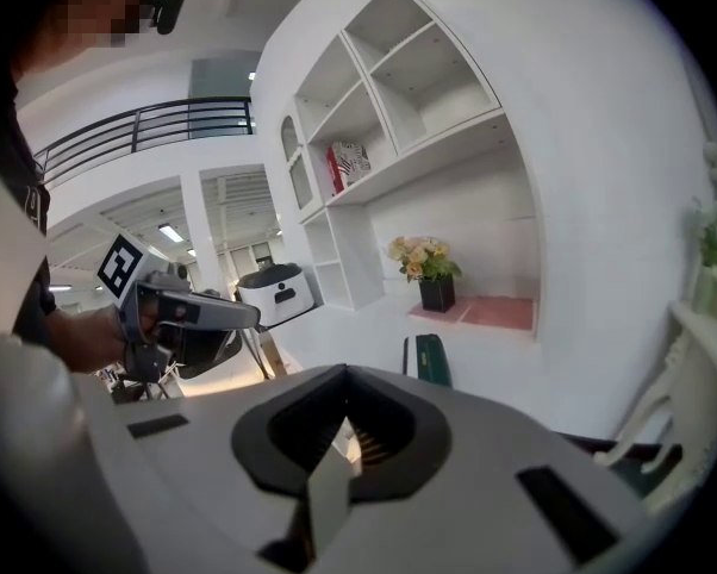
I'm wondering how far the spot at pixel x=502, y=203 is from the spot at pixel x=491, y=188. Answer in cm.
They're about 6 centimeters apart.
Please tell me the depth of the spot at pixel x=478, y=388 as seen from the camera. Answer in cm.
Somewhere near 29 centimeters.
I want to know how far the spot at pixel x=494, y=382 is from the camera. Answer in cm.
Looks like 28 centimeters.
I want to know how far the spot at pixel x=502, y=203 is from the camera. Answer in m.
I'd say 0.46 meters.
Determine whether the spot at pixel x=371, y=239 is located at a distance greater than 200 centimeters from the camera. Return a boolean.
False
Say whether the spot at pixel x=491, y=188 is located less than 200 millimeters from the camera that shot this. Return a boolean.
False
